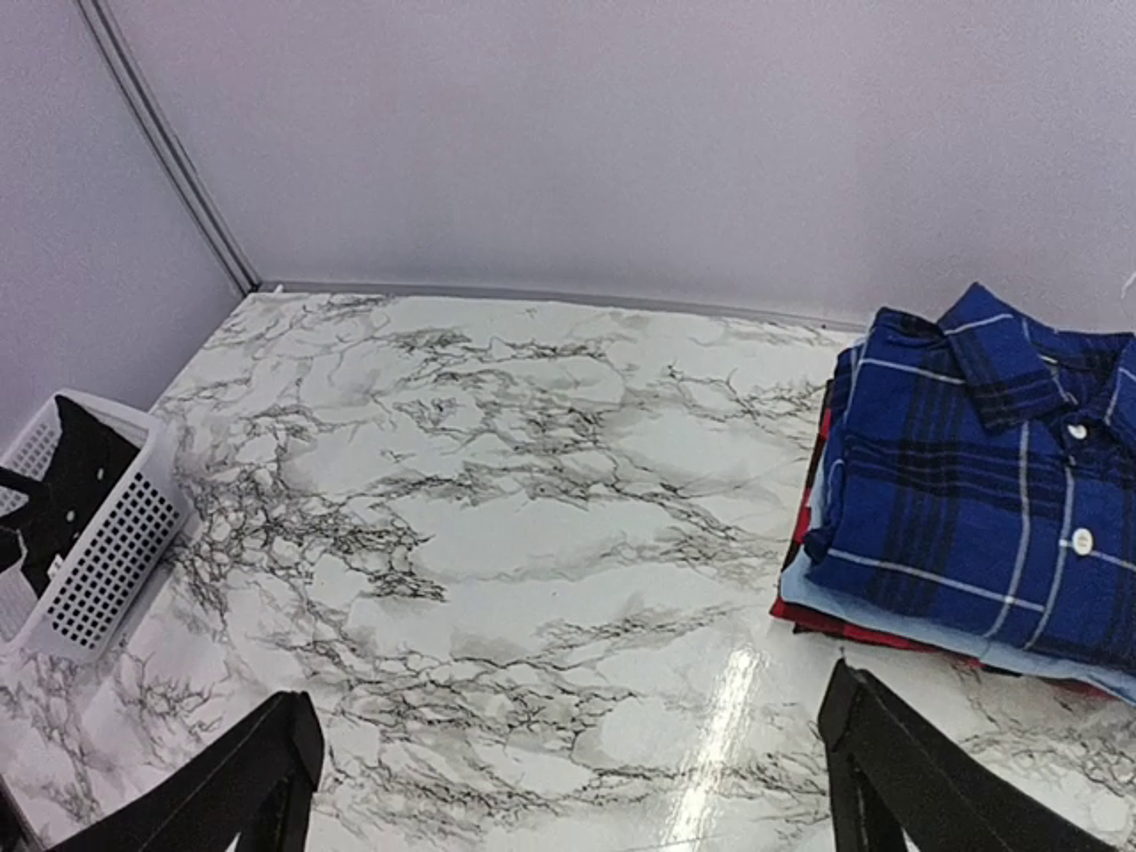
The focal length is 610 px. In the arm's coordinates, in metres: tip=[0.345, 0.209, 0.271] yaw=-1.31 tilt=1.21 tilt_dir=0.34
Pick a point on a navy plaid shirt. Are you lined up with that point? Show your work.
Navy plaid shirt: at (980, 462)
Where the gripper would land if lowered vertically: (663, 832)
Error right in the image ≈ 0.190 m
Error up in the image ≈ 0.133 m
Image right, in the arm's axes = (cos(yaw), sin(yaw)) = (cos(-1.31), sin(-1.31)) = (0.258, -0.966)
Image up, in the arm's axes = (-sin(yaw), cos(yaw)) = (0.966, 0.258)
Move = error right × image right + error up × image up = 0.190 × (0.258, -0.966) + 0.133 × (0.966, 0.258) = (0.177, -0.149) m
New position = tip + move = (0.345, 0.209) + (0.177, -0.149) = (0.522, 0.060) m
Length of the move = √(0.177² + (-0.149)²) = 0.231 m
Lined up (within 0.02 m)? 0.231 ≥ 0.02, so no
